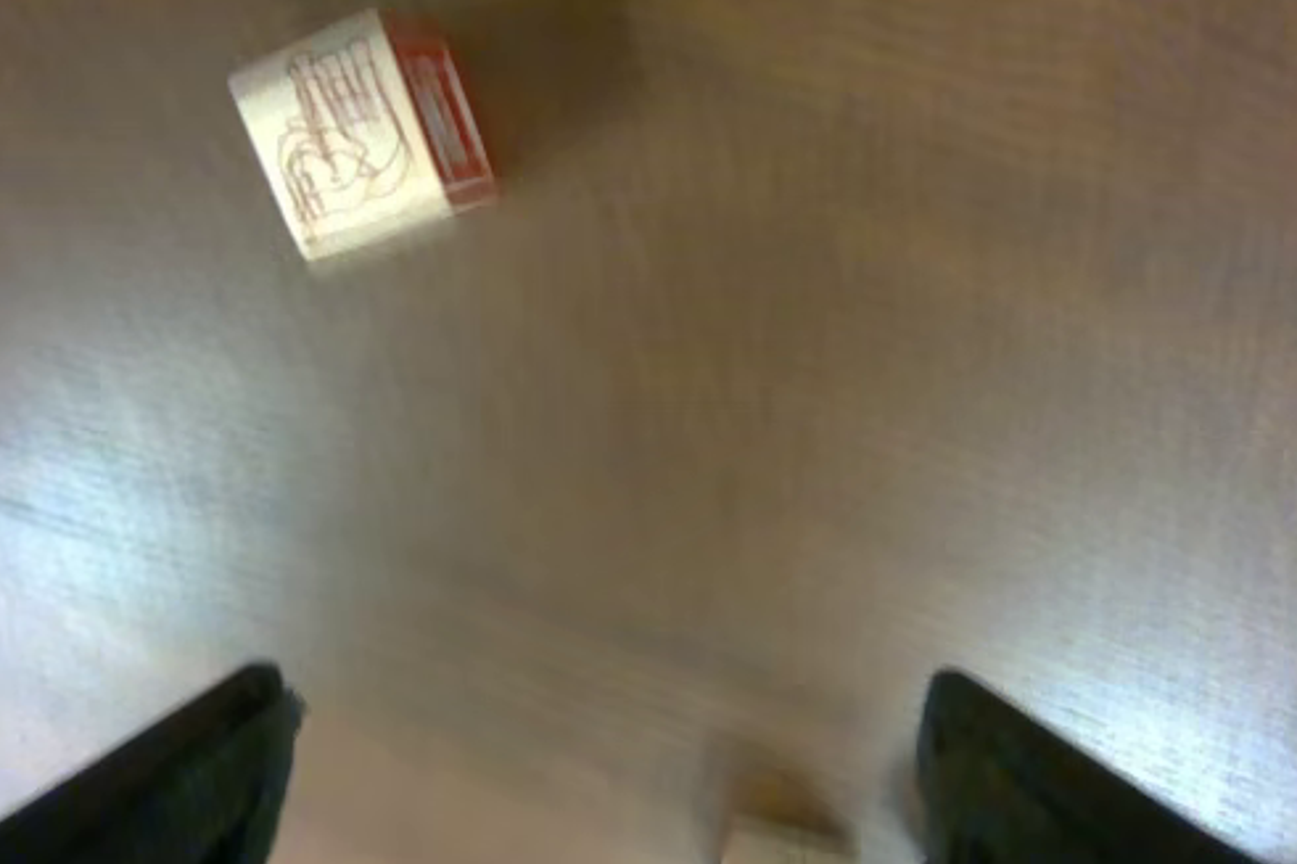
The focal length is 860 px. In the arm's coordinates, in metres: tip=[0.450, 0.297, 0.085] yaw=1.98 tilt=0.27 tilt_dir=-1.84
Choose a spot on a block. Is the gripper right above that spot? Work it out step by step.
Block: pixel (352, 99)
Going straight down, the gripper lands at: (692, 455)
Error right in the image: about -0.056 m
Error up in the image: about 0.069 m
Image right, in the arm's axes = (cos(yaw), sin(yaw)) = (cos(1.98), sin(1.98)) = (-0.398, 0.917)
Image up, in the arm's axes = (-sin(yaw), cos(yaw)) = (-0.917, -0.398)
Move = error right * image right + error up * image up = -0.056 * (-0.398, 0.917) + 0.069 * (-0.917, -0.398) = (-0.041, -0.079) m
New position = tip + move = (0.450, 0.297) + (-0.041, -0.079) = (0.409, 0.218) m
Distance to move = sqrt((-0.041)^2 + (-0.079)^2) = 0.089 m
Lined up (within 0.02 m)? 0.089 >= 0.02, so no
